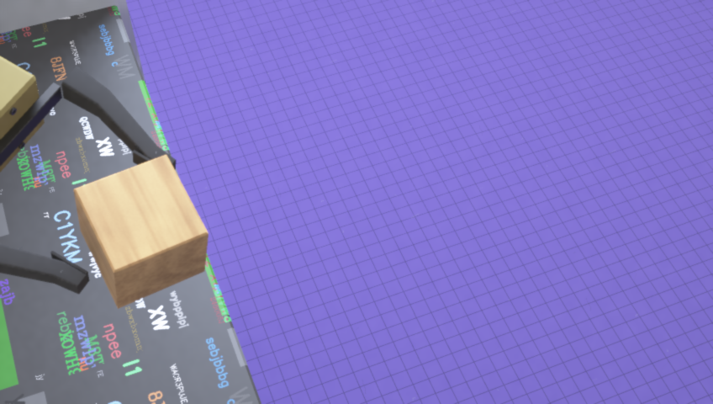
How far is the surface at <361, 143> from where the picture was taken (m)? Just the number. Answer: 1.67
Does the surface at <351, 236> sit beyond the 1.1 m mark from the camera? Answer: yes
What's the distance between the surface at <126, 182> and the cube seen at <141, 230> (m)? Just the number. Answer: 0.03
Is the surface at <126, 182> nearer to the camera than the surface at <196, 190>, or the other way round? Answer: surface at <126, 182>
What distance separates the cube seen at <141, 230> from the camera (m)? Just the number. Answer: 0.52
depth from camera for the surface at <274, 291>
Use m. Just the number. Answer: 1.49
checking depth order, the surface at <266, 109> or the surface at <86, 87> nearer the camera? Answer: surface at <86, 87>
